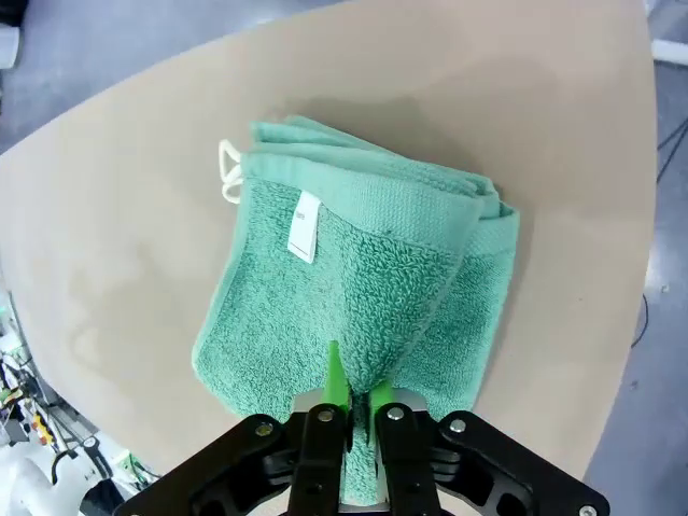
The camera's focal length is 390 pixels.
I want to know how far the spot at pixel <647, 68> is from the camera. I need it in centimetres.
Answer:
It's about 15.1 centimetres away.
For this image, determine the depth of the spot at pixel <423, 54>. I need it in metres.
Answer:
The camera is 0.208 metres from the spot at pixel <423, 54>.
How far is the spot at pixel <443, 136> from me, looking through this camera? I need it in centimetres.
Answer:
Estimated at 21.7 centimetres.
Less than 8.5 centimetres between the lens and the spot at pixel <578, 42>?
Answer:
No.
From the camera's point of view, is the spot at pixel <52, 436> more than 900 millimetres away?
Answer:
Yes.
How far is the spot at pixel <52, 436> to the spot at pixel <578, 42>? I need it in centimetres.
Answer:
approx 239.9 centimetres
